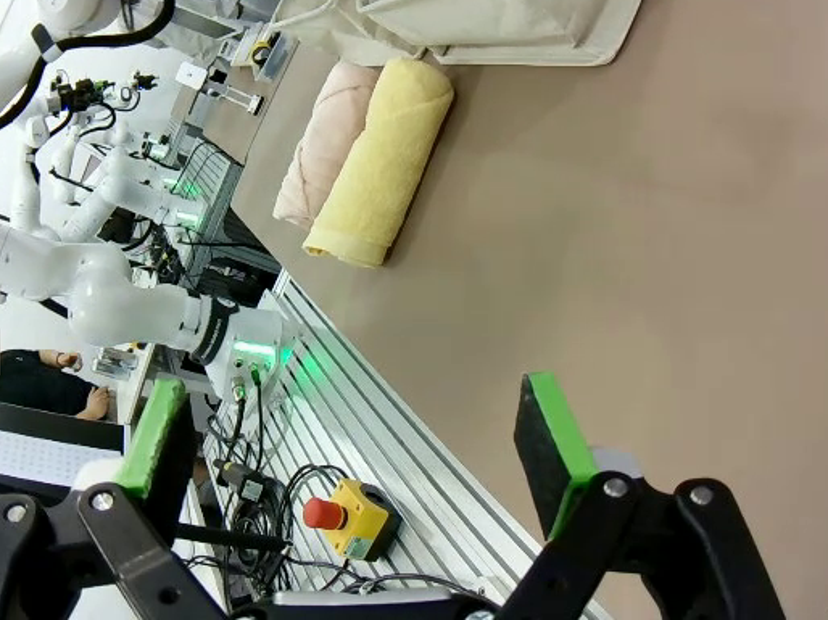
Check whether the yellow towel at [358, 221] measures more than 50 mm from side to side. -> yep
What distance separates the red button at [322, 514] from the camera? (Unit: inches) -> 24.8 in
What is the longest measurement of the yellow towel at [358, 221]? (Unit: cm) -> 20.9 cm
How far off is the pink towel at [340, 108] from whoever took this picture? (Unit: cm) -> 69.6 cm
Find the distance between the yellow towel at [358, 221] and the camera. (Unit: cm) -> 55.9 cm
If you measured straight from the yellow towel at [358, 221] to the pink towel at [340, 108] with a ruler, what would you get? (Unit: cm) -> 19.9 cm
